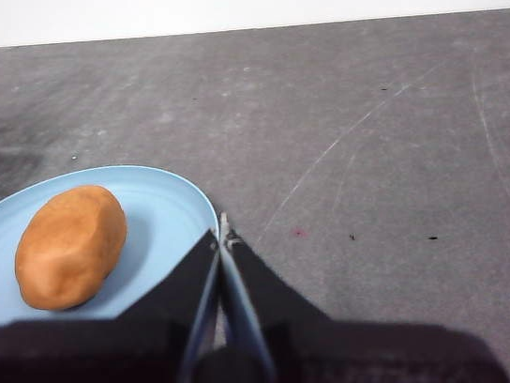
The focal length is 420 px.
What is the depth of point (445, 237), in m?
0.28
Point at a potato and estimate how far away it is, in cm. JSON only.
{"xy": [70, 244], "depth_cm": 24.4}
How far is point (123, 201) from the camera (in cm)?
35.5
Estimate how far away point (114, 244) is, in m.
0.28
